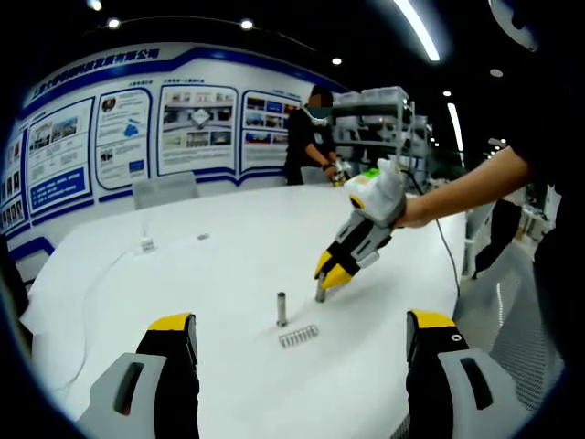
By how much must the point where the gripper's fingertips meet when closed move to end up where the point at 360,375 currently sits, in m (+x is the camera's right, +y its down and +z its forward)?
(0.070, 0.123, 0.055)

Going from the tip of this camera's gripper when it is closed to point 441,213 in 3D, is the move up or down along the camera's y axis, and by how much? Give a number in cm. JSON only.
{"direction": "up", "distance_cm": 7.5}

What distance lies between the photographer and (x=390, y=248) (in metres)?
0.498

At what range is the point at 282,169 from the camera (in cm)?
267.6

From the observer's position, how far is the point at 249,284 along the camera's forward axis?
0.339 metres

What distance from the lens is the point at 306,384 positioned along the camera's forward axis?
0.537 ft

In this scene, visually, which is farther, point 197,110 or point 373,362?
point 197,110

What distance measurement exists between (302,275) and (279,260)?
77 millimetres

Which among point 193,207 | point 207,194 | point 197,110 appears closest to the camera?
point 193,207

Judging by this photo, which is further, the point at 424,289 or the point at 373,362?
the point at 424,289

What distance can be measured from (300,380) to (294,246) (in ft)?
1.147

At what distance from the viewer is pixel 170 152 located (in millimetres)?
1636

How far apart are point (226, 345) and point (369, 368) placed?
187 millimetres

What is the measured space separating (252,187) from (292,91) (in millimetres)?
1527

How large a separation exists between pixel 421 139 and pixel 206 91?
3.450 metres

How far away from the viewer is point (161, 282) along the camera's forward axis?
0.305 meters

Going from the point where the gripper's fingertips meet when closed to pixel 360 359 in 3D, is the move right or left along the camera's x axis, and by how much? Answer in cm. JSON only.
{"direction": "right", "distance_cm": 7.5}

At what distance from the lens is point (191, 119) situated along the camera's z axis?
165.9 cm

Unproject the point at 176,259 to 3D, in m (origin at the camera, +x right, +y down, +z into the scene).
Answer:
(-0.292, 0.085, 0.393)

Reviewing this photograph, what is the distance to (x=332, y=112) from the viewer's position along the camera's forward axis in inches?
107.82

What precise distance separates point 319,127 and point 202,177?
139.5cm

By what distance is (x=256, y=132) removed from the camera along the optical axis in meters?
2.232

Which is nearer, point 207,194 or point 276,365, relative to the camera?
point 276,365

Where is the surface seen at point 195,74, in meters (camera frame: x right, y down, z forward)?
(-1.168, -1.683, 1.460)

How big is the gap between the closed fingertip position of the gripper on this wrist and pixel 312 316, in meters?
0.179

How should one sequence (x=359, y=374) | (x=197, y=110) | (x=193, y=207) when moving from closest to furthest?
(x=359, y=374)
(x=193, y=207)
(x=197, y=110)

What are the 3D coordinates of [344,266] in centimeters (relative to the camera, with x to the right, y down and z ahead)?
(6.5, 6.1, 26.7)
